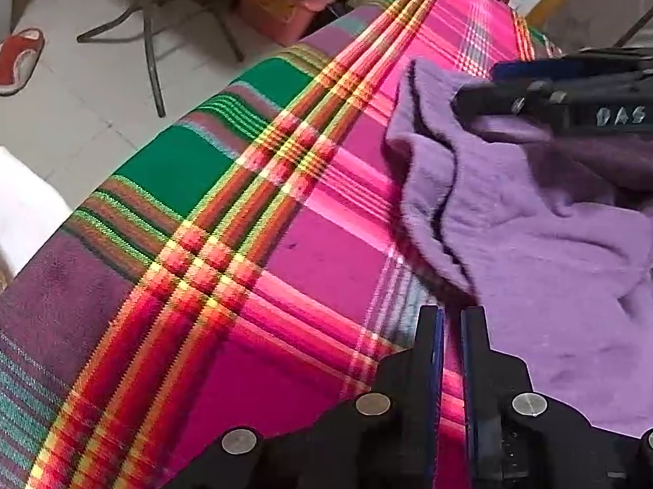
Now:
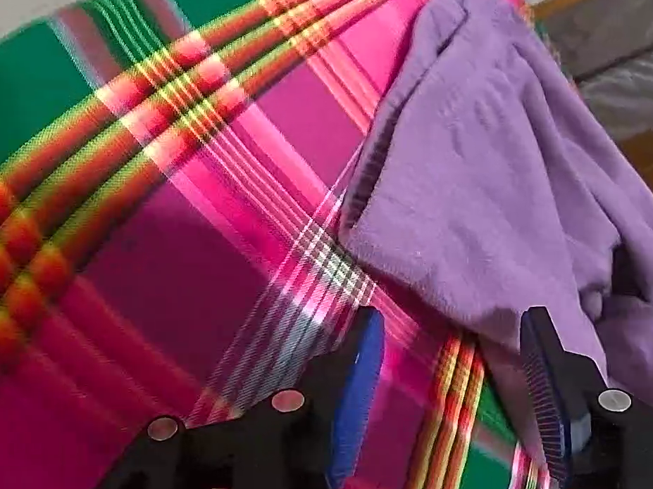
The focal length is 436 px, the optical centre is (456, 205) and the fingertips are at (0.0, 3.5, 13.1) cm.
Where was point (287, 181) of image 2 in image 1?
[379, 191]
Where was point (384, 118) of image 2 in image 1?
[430, 132]
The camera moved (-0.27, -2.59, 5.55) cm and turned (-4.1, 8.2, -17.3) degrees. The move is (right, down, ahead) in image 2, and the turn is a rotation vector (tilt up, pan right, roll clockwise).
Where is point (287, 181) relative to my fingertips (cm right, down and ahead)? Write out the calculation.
Match in image 1: (379, 191)
Lens distortion: small
Corrected for the turn = (379, 191) rotated by (4.1, -8.2, 17.3) degrees = (326, 126)
Disparity in y = 126 - 181 = -55 px
Pixels from centre = 126 - 205 = -79 px
Depth = (focal length · move down - pixels from centre · move ahead) / disparity = (436 · (-2.59) - (-79) · 5.55) / (-55) = (-1129.24 - (-438.45)) / (-55) = -690.79 / (-55) = 12.6 cm
Right of the camera ≈ -5.2 cm
Down from the camera ≈ -0.7 cm
Offset = (right, down, depth) - fingertips = (-5.2, -0.7, 12.6) - (0.0, 3.5, 13.1) = (-5.2, -4.2, -0.5) cm
Between the fingers? no
